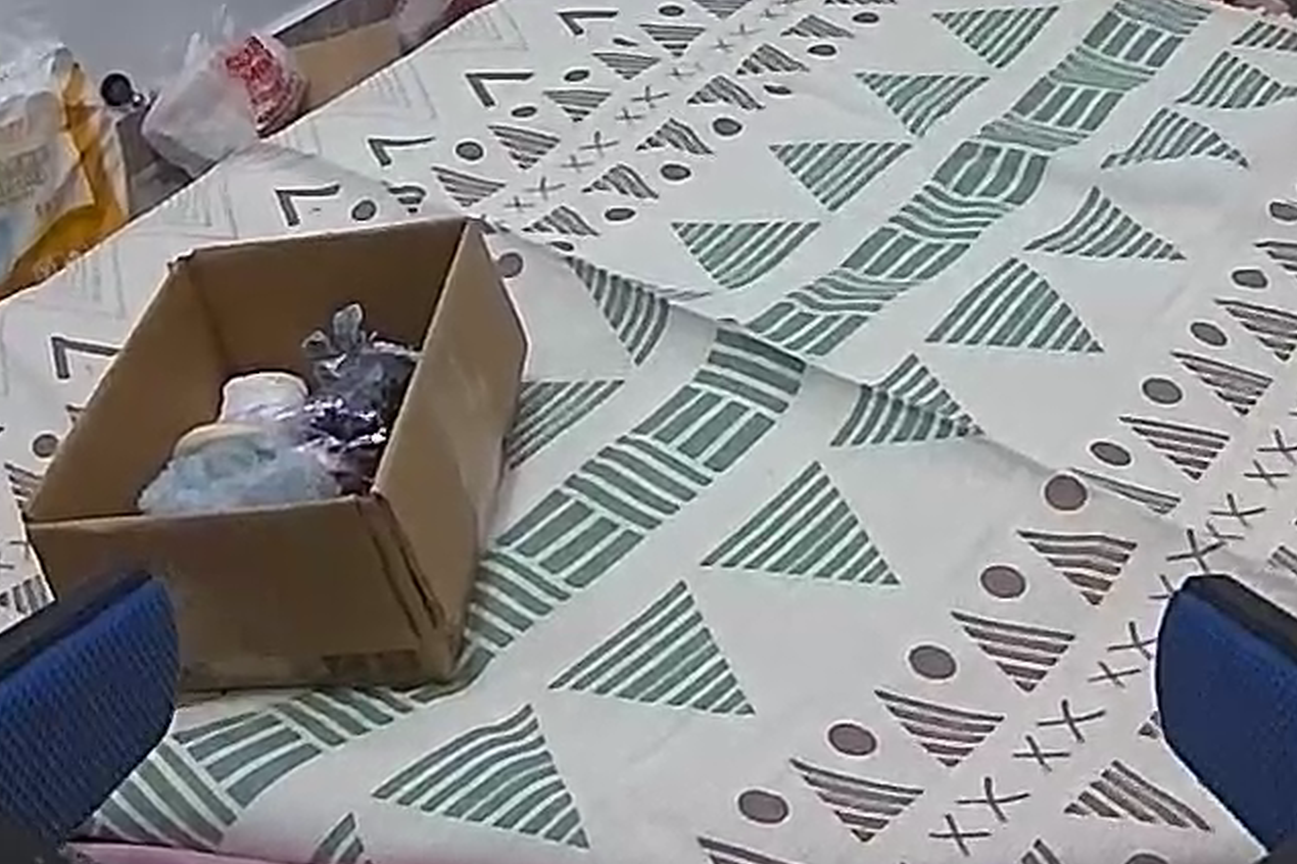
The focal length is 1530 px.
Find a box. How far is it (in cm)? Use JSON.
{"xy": [340, 587], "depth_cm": 54.1}
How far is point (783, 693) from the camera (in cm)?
54.3
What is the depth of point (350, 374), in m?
0.662
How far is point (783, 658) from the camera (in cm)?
55.9
